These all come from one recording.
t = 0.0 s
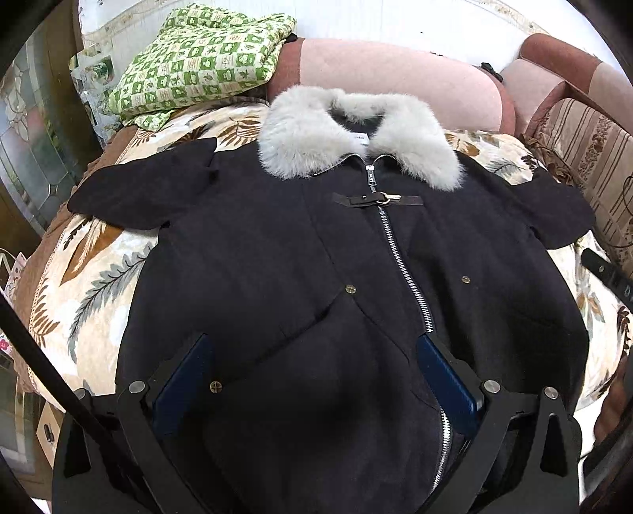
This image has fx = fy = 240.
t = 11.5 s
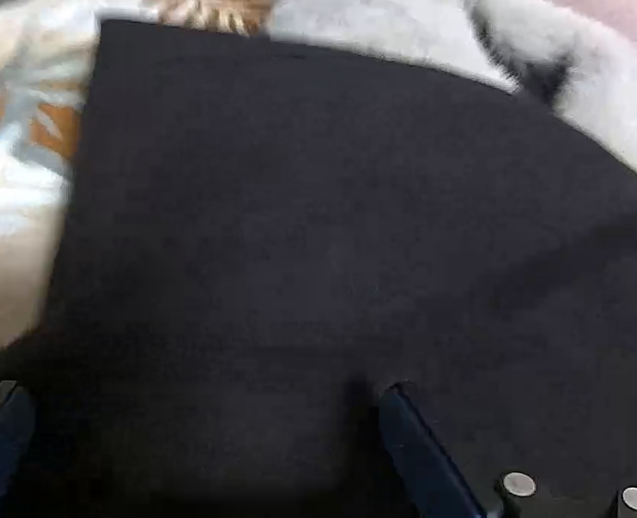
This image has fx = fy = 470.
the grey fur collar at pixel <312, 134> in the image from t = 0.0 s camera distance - 32.4cm.
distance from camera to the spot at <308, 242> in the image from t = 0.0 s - 25.3cm.
